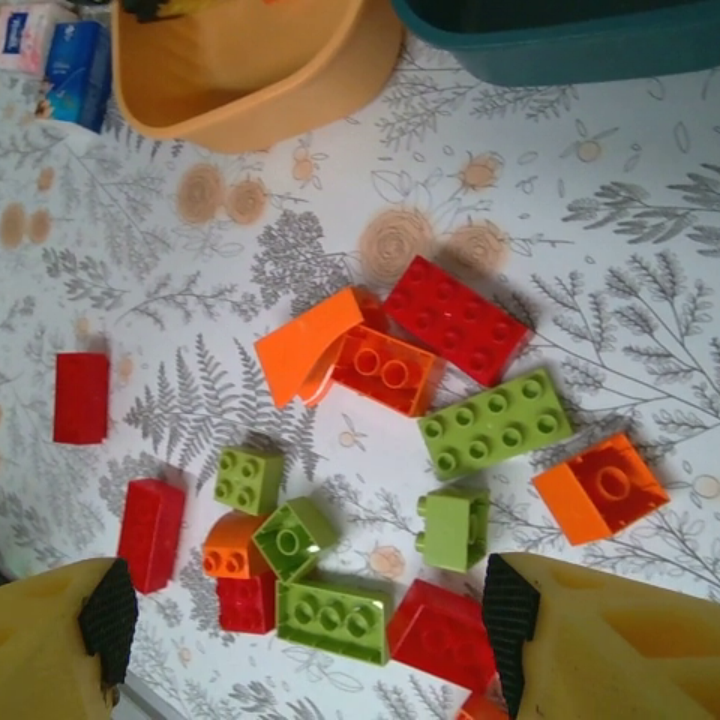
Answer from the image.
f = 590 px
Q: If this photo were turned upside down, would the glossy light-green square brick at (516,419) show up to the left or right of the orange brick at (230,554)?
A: left
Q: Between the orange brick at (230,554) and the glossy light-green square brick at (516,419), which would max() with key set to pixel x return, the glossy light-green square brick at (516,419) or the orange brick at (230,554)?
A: the glossy light-green square brick
